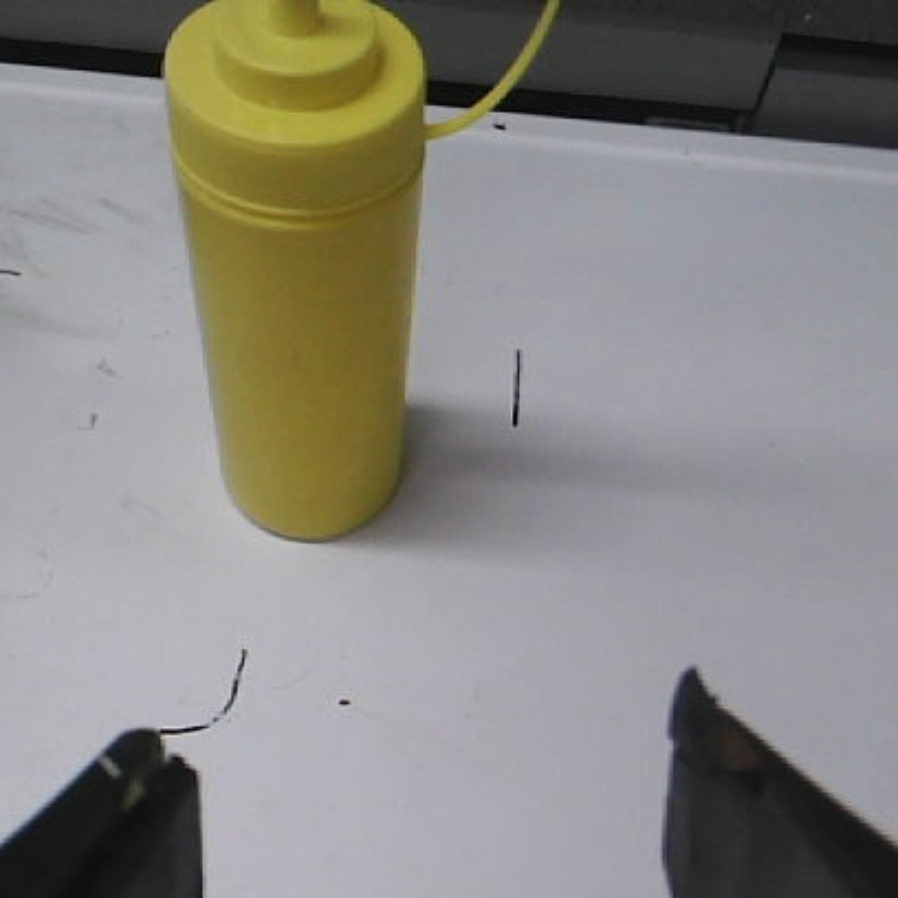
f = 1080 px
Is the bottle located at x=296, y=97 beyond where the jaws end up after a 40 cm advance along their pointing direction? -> No.
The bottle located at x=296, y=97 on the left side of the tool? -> Yes.
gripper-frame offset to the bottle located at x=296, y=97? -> 2.8 cm left, 7.0 cm up, 15.4 cm forward.
